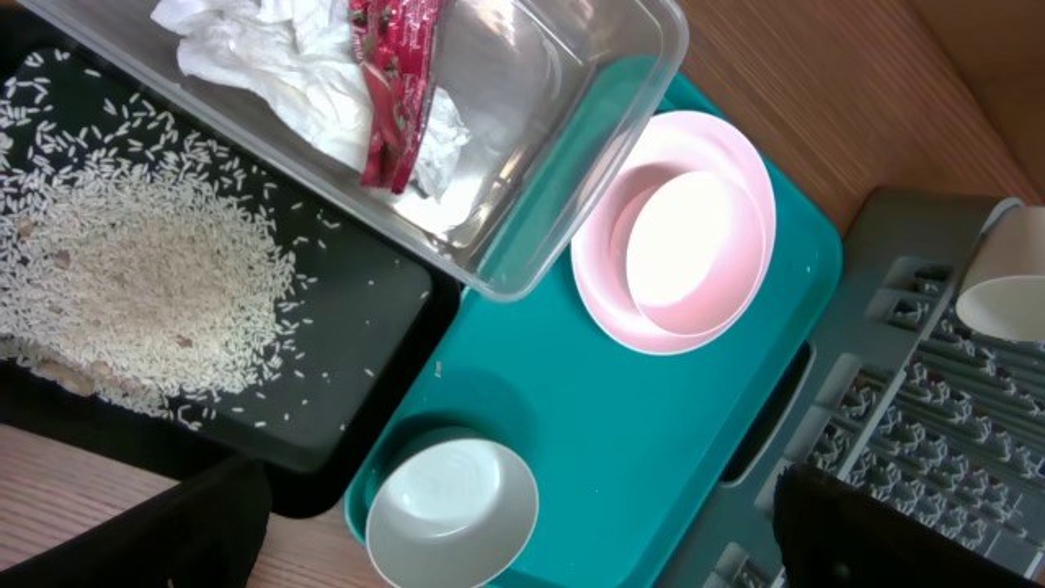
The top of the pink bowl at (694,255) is 19 millimetres above the work surface.
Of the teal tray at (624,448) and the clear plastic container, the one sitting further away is the teal tray.
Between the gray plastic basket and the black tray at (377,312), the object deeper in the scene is the gray plastic basket.
